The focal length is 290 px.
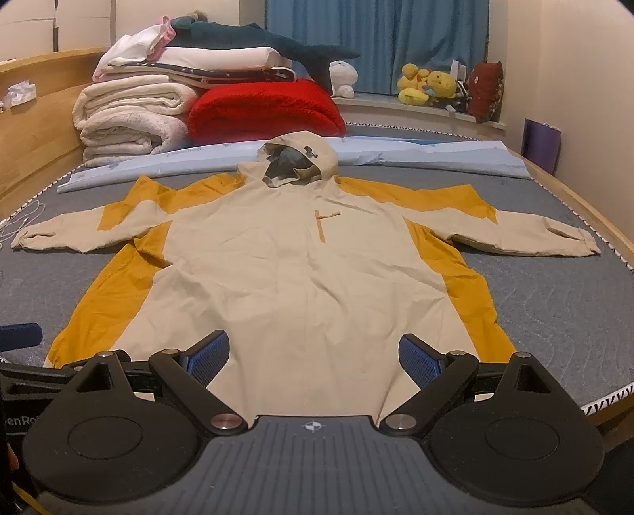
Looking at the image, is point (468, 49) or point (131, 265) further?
point (468, 49)

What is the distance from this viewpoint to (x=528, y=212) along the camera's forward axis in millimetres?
681

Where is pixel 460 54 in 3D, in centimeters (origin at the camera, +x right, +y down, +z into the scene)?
(111.9, -163.6, 166.8)

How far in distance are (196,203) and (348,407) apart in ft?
1.832

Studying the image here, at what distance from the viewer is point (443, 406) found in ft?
0.202

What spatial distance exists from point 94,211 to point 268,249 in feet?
1.853

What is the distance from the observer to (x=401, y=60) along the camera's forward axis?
1.790 metres

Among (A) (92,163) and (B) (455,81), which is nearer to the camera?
(A) (92,163)

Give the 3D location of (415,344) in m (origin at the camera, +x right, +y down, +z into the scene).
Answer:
(0.041, 0.033, 0.116)

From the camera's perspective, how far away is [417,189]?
75.8cm

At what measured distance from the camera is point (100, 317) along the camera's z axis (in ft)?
1.083

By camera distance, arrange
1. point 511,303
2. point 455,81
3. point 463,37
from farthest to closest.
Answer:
point 463,37 → point 455,81 → point 511,303

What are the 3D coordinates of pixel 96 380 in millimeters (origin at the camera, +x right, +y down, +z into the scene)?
(-67, 35, 67)

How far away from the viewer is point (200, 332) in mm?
316

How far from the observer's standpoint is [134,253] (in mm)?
479

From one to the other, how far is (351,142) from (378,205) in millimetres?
456

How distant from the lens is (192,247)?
0.491m

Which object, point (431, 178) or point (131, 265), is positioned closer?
point (131, 265)

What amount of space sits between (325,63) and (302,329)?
3.745 feet

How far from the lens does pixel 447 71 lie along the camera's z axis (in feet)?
5.485

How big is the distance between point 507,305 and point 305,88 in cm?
100.8

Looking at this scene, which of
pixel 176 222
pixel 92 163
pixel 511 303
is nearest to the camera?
pixel 511 303

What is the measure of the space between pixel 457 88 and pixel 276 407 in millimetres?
1852
